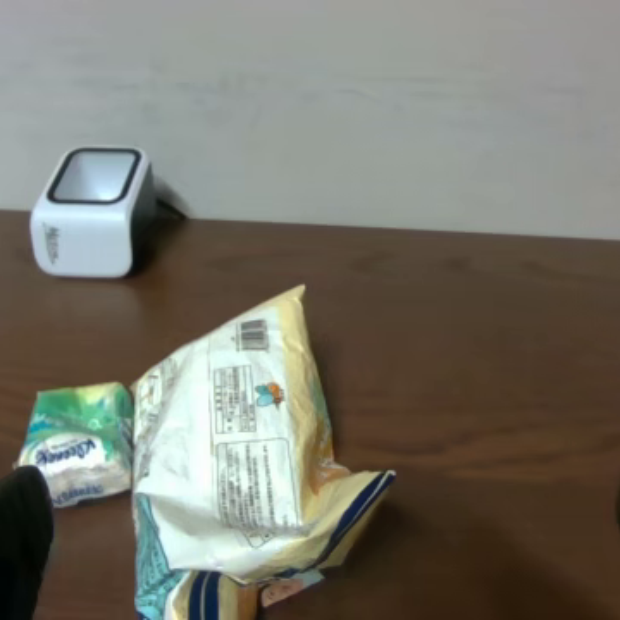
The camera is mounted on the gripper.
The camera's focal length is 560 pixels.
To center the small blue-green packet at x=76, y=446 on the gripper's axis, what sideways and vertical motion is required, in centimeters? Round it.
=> Left 12 cm and down 11 cm
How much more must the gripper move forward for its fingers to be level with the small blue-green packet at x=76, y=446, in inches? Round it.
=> 6 in
